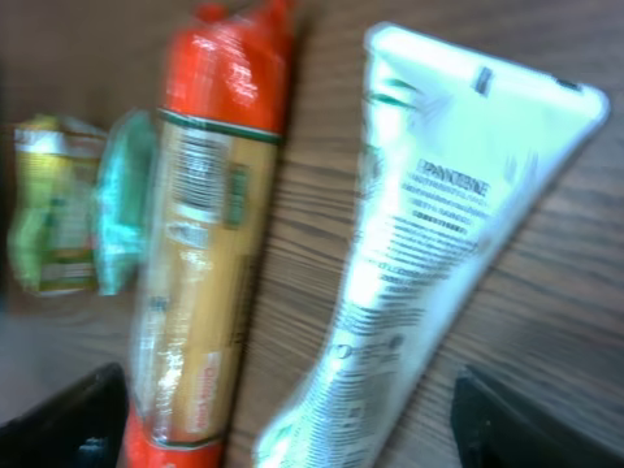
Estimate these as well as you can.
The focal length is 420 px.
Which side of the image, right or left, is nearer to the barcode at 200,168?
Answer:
left
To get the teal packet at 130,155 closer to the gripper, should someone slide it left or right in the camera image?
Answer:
right
